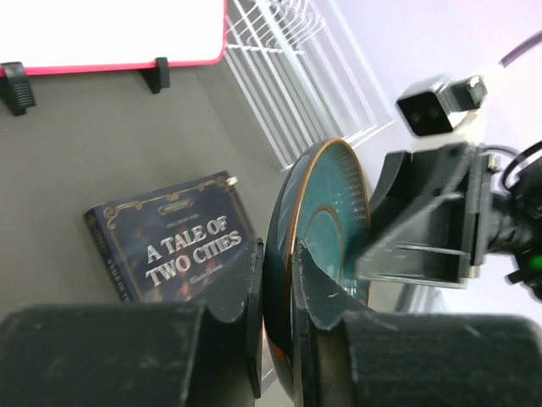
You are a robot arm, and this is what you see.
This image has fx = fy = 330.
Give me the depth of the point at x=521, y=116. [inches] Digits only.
23.9
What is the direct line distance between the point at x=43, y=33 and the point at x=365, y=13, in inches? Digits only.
25.0
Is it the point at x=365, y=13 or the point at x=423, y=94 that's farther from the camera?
point at x=365, y=13
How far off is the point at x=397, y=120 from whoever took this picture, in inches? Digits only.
28.3
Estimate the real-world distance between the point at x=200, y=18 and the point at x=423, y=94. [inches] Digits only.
10.7
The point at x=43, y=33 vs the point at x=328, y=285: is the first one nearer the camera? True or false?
False
